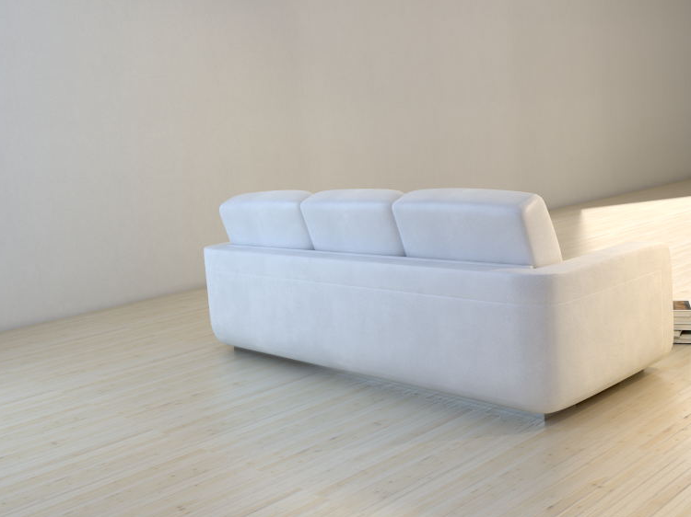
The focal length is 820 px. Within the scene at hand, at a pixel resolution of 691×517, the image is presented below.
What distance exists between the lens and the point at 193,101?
20.6ft

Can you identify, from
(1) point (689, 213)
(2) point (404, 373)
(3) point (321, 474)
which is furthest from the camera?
(1) point (689, 213)

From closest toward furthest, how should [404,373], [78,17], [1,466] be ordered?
1. [1,466]
2. [404,373]
3. [78,17]

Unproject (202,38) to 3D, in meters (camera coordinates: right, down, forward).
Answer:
(-1.12, -1.73, 6.30)

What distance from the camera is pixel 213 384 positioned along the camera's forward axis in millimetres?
3823

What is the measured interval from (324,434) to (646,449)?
1.11 metres

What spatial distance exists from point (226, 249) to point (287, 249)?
0.39 metres

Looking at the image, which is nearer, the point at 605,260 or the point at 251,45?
the point at 605,260

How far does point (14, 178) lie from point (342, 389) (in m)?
2.99

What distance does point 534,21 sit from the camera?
31.2 ft

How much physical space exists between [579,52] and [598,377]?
7.98 metres

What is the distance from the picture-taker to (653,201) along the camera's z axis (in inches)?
393

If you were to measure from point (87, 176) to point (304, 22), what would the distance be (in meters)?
2.48

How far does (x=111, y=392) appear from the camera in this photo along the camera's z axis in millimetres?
3802

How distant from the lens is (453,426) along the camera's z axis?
3.08m

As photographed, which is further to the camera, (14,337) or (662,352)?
(14,337)

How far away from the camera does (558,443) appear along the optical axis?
2.86 m

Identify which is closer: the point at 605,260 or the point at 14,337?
the point at 605,260

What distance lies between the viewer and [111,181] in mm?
5828

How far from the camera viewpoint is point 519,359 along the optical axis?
2.99m

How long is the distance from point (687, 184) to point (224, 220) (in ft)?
30.4

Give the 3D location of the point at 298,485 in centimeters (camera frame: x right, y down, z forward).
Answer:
(-15, 73, 266)

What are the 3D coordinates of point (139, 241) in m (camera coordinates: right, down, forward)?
(-1.54, -0.13, 6.02)
